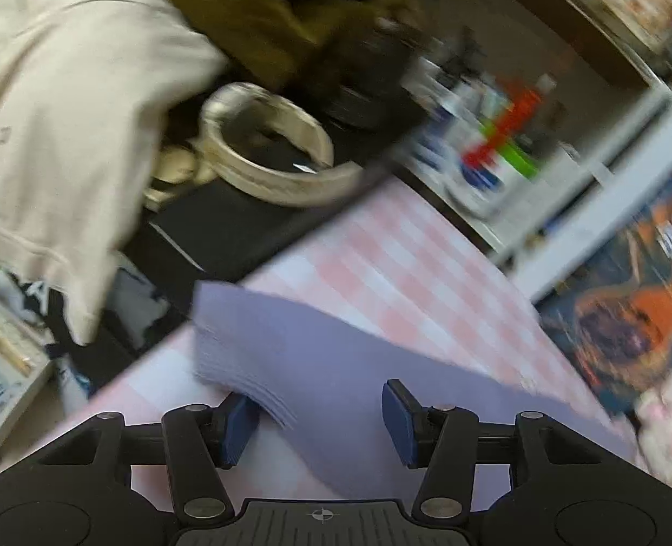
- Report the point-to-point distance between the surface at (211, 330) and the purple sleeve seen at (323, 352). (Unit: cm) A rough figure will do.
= 5
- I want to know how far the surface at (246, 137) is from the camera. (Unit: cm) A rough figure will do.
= 22
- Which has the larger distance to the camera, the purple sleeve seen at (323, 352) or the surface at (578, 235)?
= surface at (578, 235)
